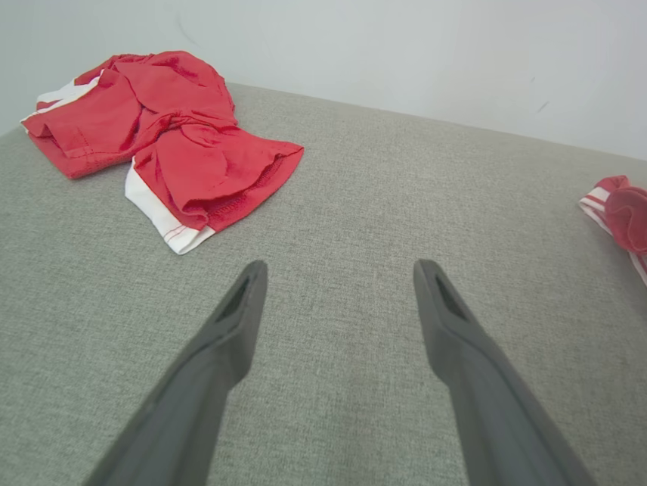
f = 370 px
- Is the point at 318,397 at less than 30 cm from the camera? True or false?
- True
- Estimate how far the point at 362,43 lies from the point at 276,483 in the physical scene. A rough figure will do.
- 57 cm
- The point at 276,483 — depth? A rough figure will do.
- 14 cm
